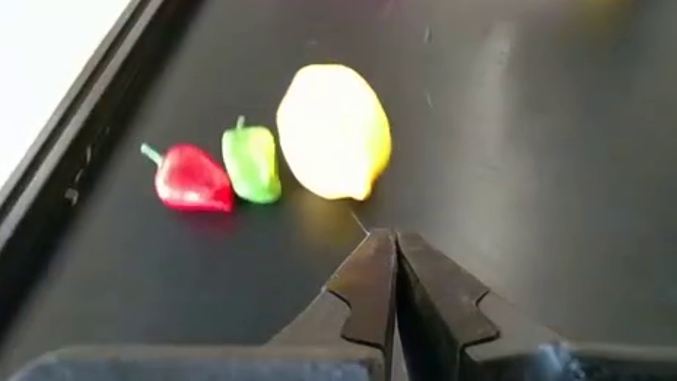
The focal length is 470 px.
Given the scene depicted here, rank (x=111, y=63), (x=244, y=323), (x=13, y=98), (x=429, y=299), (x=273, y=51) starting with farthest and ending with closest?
1. (x=13, y=98)
2. (x=273, y=51)
3. (x=111, y=63)
4. (x=244, y=323)
5. (x=429, y=299)

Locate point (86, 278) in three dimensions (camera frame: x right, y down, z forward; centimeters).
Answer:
(-11.8, 4.1, 22.7)

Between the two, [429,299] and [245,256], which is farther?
[245,256]

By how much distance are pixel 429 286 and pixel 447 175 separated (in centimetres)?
17.0

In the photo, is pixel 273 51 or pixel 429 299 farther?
pixel 273 51

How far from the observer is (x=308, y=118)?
207 millimetres

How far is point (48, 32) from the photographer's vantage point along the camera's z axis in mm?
1444

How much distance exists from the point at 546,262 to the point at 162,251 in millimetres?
182

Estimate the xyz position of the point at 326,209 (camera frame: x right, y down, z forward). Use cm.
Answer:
(-0.6, 0.9, 23.5)

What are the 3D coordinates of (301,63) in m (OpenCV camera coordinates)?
(-0.022, -0.075, 0.276)

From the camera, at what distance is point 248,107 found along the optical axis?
26.4 cm

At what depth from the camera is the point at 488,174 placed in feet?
0.783

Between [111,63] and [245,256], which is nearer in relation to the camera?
[245,256]

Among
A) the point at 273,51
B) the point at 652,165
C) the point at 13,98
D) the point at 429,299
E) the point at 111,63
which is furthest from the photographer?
the point at 13,98

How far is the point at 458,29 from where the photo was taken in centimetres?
28.1

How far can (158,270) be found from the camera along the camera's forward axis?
0.744ft

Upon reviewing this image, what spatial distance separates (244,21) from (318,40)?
50mm

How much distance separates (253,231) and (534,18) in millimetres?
212

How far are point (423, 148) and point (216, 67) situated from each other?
131 mm

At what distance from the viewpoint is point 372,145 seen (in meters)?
0.207

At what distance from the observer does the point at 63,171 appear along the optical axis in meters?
0.237

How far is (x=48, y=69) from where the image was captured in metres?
1.382

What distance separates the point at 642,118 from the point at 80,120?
0.297 m
